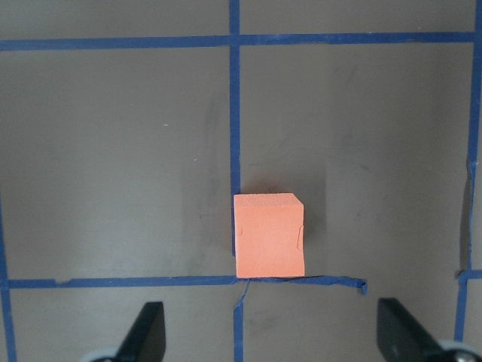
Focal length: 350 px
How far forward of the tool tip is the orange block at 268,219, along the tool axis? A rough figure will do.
Estimated 0.14 m.
